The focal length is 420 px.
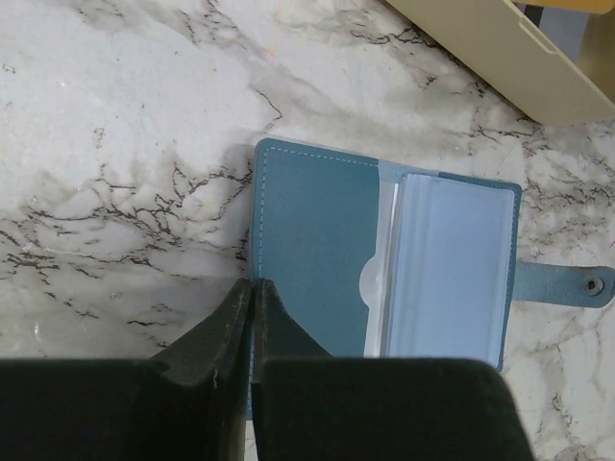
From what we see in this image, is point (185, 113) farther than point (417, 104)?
No

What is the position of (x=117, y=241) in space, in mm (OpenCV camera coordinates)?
(-66, 4, 139)

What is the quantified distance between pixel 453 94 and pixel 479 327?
120mm

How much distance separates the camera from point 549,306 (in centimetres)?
26.2

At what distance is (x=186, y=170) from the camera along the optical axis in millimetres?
149

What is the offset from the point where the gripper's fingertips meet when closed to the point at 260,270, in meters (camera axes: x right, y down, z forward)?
(0.002, -0.006, 0.001)

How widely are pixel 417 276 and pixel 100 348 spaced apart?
0.457 ft

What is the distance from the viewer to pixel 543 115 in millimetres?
225

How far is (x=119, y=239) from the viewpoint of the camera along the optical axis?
0.457 feet

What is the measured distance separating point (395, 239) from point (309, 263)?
5.0 cm

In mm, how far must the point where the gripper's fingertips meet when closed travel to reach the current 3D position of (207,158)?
51

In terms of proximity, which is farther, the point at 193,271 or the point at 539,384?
the point at 539,384

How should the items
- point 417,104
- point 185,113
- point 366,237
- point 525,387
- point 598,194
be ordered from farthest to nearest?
point 598,194 > point 525,387 > point 417,104 > point 366,237 > point 185,113

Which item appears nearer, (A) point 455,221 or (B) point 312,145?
(B) point 312,145

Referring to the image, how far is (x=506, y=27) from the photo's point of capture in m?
0.172

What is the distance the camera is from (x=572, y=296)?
0.746 ft

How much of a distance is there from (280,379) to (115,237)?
0.408 feet

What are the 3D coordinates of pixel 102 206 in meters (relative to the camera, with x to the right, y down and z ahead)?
(-0.070, -0.008, 0.136)

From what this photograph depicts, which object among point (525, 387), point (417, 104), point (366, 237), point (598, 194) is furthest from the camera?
point (598, 194)

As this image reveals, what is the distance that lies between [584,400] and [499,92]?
0.694ft

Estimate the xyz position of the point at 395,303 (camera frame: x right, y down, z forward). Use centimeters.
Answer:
(4.0, 3.3, 19.4)

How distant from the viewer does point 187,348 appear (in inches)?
3.26

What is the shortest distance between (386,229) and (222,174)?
7.5 centimetres

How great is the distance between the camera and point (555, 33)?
0.225 m

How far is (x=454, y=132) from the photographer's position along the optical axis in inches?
8.40

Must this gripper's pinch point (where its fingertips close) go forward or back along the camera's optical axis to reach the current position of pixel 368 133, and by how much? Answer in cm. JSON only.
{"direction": "forward", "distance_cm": 4.0}

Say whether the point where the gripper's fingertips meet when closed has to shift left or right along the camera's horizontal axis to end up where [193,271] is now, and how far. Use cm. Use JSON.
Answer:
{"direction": "left", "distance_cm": 2.4}
